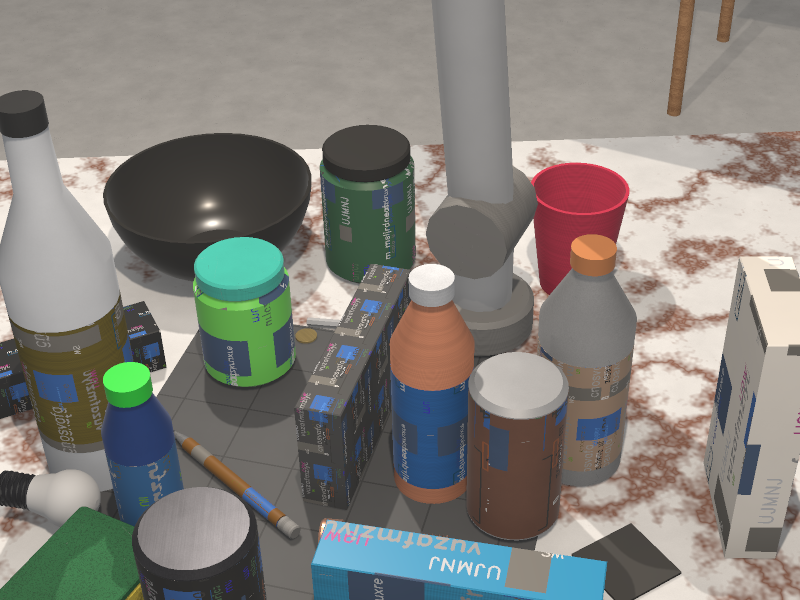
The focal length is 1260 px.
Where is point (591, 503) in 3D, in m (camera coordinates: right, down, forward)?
(0.138, 0.147, 0.905)

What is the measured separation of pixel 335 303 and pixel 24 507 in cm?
33.2

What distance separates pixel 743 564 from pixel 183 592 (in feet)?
1.257

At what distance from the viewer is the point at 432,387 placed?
0.839 metres

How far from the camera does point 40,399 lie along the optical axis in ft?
2.871

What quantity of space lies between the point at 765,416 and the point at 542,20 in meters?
2.312

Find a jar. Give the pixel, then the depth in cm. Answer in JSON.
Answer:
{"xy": [367, 200], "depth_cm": 106.2}

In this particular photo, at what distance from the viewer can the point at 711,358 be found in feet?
3.384

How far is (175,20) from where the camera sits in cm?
301.4

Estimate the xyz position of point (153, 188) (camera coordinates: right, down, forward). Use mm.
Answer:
(-231, -105, 1179)

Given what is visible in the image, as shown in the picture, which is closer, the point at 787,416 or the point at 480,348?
the point at 787,416

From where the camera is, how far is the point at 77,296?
82.1 centimetres

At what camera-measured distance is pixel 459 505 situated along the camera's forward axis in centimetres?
90.4

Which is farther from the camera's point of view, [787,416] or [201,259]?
[201,259]

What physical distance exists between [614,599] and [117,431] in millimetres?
345

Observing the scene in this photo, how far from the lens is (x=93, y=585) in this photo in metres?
0.804

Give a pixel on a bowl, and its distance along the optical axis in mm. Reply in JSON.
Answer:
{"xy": [206, 197], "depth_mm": 1202}

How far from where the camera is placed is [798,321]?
765mm

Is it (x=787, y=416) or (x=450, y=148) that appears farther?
(x=450, y=148)
